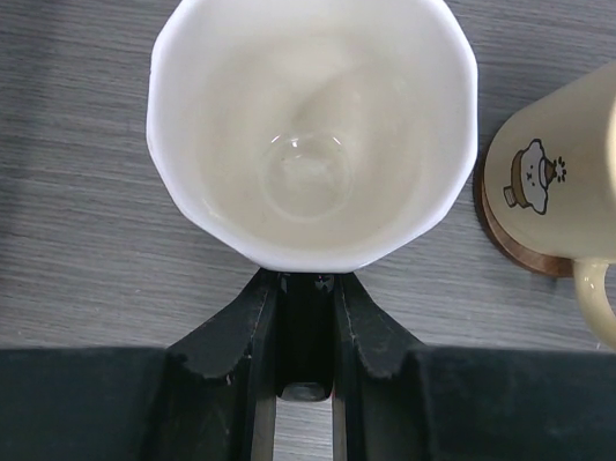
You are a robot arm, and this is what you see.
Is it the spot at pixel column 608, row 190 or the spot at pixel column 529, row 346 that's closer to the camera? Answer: The spot at pixel column 608, row 190
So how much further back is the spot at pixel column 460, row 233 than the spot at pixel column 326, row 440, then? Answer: 162 millimeters
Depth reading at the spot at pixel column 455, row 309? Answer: 236 millimeters
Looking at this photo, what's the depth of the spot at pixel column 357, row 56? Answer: 128 millimeters
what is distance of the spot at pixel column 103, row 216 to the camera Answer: 234 millimeters
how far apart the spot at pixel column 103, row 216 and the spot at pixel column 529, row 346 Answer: 232 millimeters
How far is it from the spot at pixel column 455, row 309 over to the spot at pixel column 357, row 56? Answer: 154 millimeters
